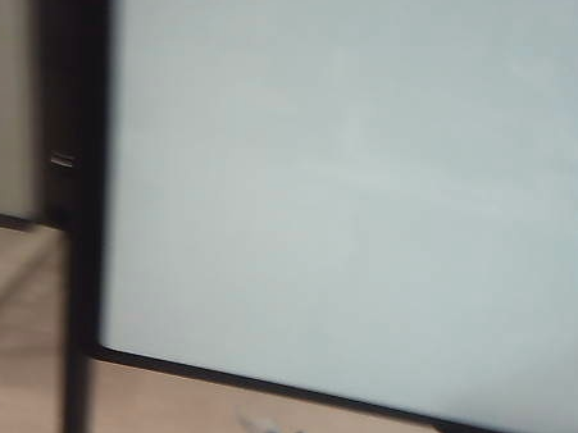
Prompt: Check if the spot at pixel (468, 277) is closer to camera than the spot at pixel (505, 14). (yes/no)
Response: No.

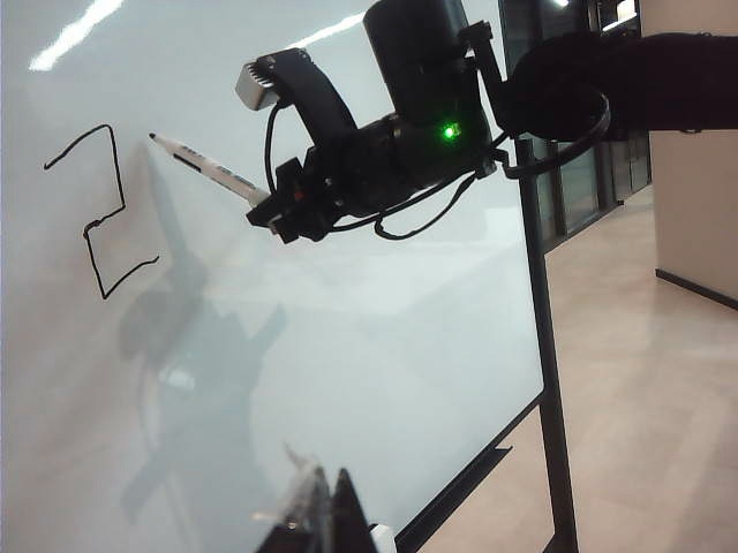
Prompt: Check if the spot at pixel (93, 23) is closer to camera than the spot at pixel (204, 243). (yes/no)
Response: Yes.

